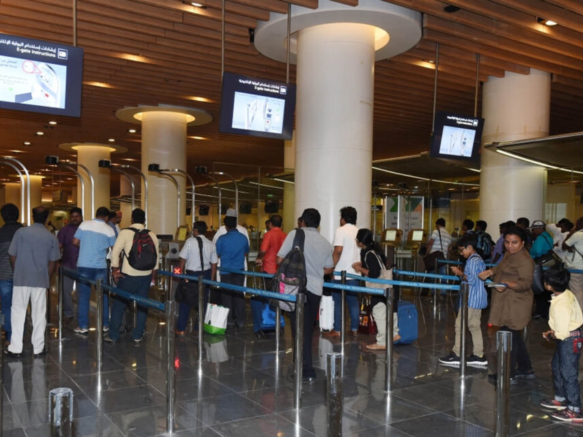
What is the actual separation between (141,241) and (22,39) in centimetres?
273

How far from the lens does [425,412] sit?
4.86m

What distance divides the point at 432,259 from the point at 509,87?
390cm

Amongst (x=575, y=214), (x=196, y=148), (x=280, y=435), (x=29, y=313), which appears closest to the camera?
(x=280, y=435)

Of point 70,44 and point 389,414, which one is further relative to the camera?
point 70,44

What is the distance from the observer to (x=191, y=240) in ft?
27.1

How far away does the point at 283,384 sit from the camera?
18.5 ft

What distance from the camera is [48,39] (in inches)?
373

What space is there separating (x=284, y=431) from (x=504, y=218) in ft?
29.0

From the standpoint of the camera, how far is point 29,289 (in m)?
6.72

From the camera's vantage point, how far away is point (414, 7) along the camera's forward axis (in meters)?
8.03

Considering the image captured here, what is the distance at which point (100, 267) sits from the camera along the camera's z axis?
8.00 meters

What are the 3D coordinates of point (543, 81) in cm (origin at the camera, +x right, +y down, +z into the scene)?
(516, -280, 1164)

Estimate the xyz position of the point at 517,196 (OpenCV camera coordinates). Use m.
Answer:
(4.65, -0.44, 11.74)

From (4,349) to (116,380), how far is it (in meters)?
2.13

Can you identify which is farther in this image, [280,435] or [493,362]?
[493,362]

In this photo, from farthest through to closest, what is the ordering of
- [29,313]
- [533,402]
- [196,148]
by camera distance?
[196,148]
[29,313]
[533,402]

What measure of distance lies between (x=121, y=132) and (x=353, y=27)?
1265 cm

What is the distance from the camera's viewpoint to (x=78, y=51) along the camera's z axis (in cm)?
707

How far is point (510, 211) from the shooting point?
1176 cm

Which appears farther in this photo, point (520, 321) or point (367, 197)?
point (367, 197)

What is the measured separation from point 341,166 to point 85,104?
8926 mm

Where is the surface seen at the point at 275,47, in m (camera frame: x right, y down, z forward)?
(-0.27, -2.86, 9.54)
